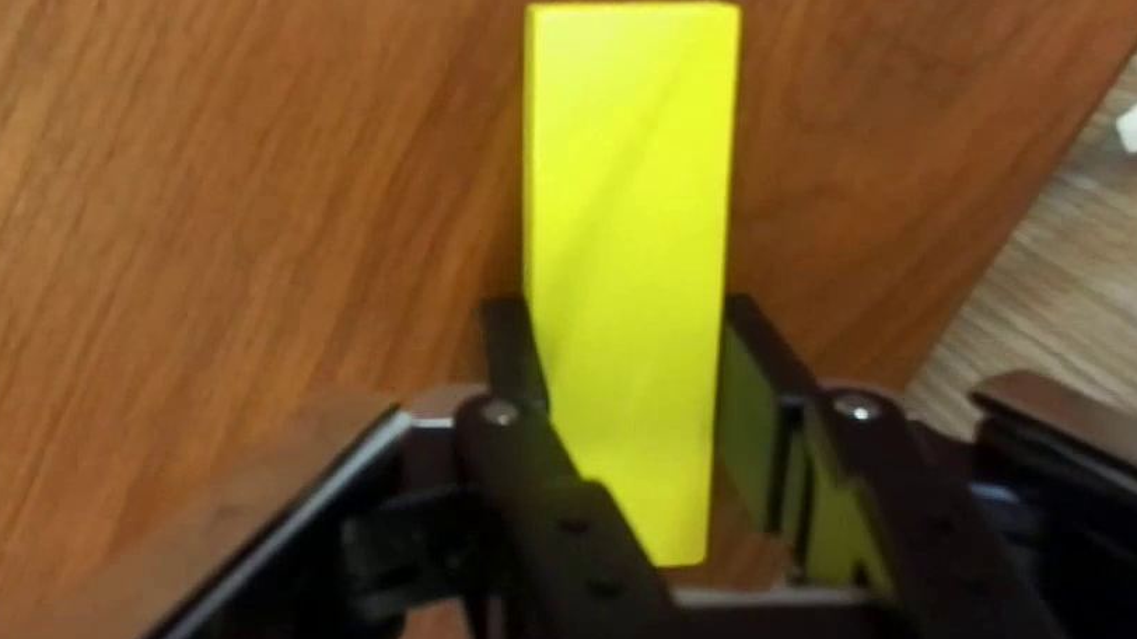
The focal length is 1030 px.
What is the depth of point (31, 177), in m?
0.167
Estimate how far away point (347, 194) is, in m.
0.169
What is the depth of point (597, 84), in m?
0.149
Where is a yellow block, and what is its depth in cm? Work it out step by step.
Pixel: (628, 60)
Endpoints: (525, 280), (722, 285)
Span in pixels = √((722 - 525)² + (285 - 280)²) = 197 px
Actual span ≈ 3.0 cm
Distance = focal length × actual span / span in pixels = 1030 × 3.0 / 197 = 15.7 cm
